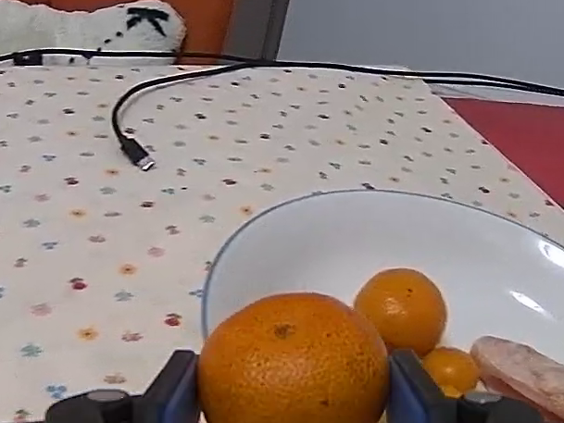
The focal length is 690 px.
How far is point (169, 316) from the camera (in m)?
0.284
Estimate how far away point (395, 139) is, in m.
0.497
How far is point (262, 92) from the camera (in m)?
0.519
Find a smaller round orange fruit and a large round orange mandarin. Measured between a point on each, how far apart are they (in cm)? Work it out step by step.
Smaller round orange fruit: pixel (461, 367), depth ≈ 25.4 cm
Large round orange mandarin: pixel (292, 376), depth ≈ 13.0 cm
Difference in the image plane ≈ 7.0 cm
Depth difference = 25.4 − 13.0 = 12.4 cm
Straight-line distance = √(difference in the image plane² + depth difference²) = √(7.0² + 12.4²) = 14.2 cm
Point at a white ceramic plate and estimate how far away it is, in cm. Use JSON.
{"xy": [507, 279], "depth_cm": 32.4}
